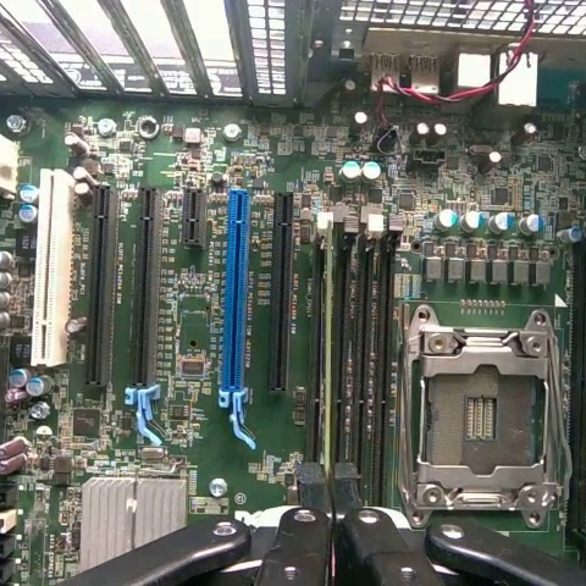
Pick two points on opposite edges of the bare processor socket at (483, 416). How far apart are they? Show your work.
Physical size: about 8.4 cm
Edges: (482, 510), (485, 329)
Apparent size = sqrt((485 - 482)^2 + (510 - 329)^2) = 181 px
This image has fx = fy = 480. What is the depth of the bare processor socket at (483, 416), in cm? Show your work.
Depth = focal length * physical size / apparent size = 480 * 8.4 / 181 = 22.3 cm
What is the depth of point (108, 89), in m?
0.218
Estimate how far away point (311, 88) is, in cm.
22.7
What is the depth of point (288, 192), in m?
0.227
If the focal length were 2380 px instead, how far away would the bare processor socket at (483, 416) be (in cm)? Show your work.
Depth = focal length * physical size / apparent size = 2380 * 8.4 / 181 = 110.5 cm
